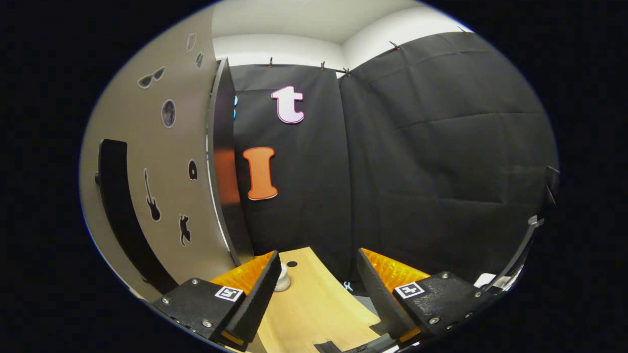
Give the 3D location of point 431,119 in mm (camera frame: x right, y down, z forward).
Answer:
(241, -134, 252)

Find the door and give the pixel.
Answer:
(157, 195)

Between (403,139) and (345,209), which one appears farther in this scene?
(345,209)

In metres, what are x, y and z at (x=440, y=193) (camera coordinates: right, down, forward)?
(0.256, 0.038, 0.255)

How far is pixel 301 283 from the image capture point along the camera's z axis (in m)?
0.262

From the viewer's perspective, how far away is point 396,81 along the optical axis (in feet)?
0.999

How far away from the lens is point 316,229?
17.77 inches

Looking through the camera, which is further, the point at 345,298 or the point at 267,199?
the point at 267,199

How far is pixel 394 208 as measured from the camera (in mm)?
361

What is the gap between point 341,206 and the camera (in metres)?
0.477

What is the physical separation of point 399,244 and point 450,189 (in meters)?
0.206

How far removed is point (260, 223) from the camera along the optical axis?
39.3cm

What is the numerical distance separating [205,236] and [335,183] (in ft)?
1.260

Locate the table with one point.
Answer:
[310,307]

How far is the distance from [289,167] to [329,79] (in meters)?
0.360

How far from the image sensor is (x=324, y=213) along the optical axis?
45.8cm

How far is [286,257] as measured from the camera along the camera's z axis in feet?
1.226

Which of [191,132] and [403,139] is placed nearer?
[191,132]

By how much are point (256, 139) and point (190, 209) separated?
0.301 m
